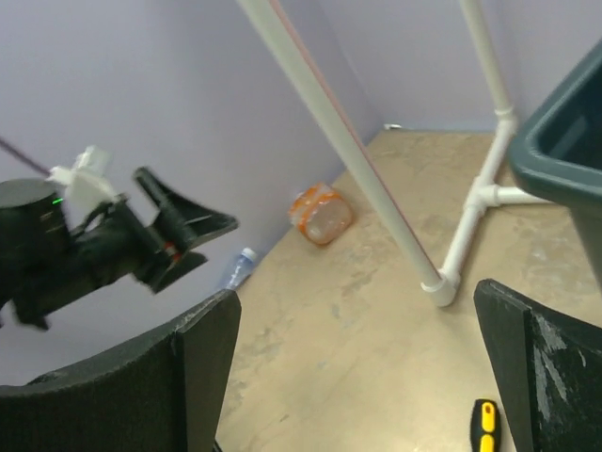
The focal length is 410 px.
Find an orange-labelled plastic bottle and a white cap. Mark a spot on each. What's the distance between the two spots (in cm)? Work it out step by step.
Orange-labelled plastic bottle: at (322, 215), depth ≈ 88.8 cm
White cap: at (248, 254), depth ≈ 87.2 cm
Difference in the image plane ≈ 17.7 cm
Depth difference = 88.8 - 87.2 = 1.6 cm
Total distance = √(difference in the image plane² + depth difference²) = √(17.7² + 1.6²) = 17.8 cm
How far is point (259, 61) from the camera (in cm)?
83.4
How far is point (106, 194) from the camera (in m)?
0.419
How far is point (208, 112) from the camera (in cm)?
78.3
